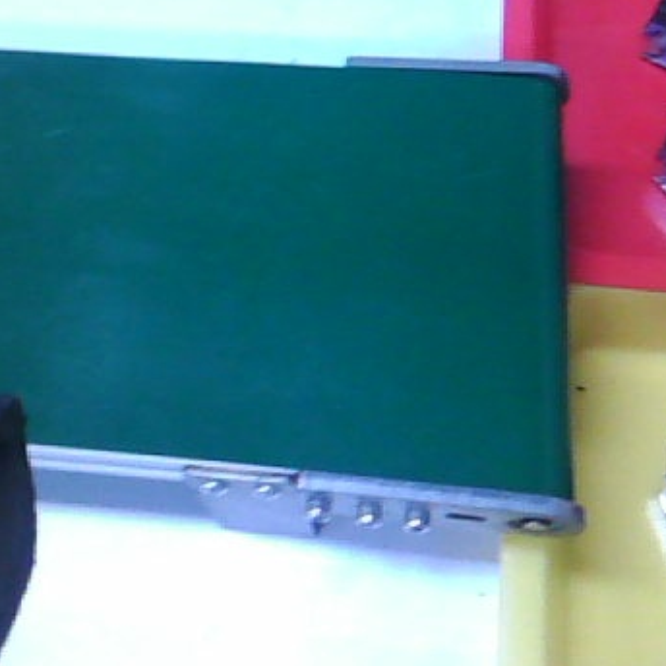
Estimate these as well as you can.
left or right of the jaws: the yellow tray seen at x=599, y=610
It's right for the yellow tray seen at x=599, y=610.
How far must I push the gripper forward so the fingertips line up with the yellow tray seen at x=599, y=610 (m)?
Around 0.147 meters forward.
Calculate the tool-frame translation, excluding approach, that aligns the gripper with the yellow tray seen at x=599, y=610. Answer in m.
Go 0.078 meters right and 0.163 meters down.
